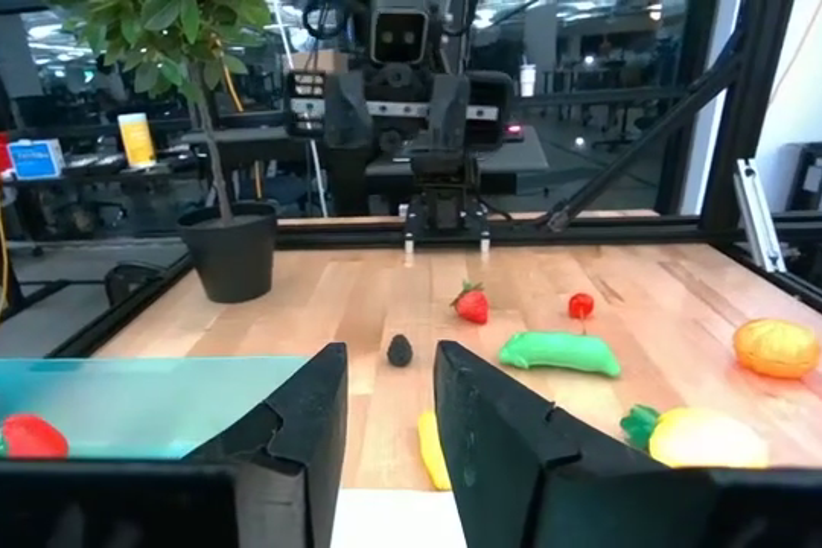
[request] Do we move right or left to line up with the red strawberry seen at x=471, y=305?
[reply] right
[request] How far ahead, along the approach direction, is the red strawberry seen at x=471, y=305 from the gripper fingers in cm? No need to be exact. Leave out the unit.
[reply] 37
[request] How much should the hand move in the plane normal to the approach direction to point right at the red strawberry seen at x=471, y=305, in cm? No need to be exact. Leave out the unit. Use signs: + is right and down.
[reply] (11, 14)
